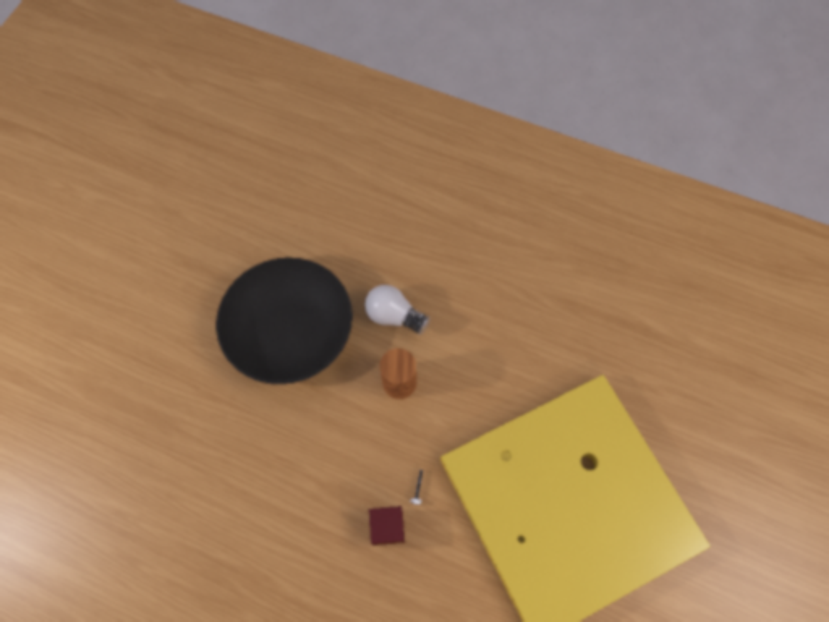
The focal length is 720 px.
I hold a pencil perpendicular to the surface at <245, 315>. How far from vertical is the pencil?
35 degrees.
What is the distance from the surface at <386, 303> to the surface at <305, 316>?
108 mm.
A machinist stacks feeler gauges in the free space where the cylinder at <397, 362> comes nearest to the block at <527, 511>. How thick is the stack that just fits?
81 mm.
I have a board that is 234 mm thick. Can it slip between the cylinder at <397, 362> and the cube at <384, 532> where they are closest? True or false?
False.
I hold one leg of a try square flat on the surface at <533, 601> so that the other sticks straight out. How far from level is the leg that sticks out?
90 degrees.
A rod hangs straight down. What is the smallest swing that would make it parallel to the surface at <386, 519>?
90 degrees.
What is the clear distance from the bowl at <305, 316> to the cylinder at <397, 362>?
49 mm.
